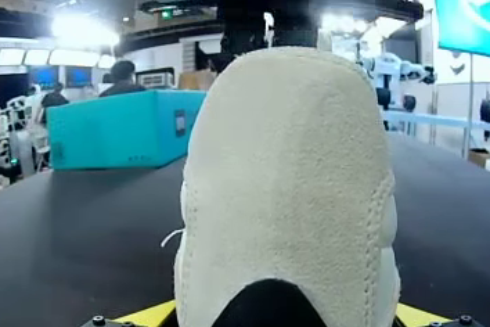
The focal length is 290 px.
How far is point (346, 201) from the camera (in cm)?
7.1
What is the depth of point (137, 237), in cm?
23.9
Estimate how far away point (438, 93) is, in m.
4.083
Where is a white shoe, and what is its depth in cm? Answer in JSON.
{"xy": [288, 189], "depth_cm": 7.2}
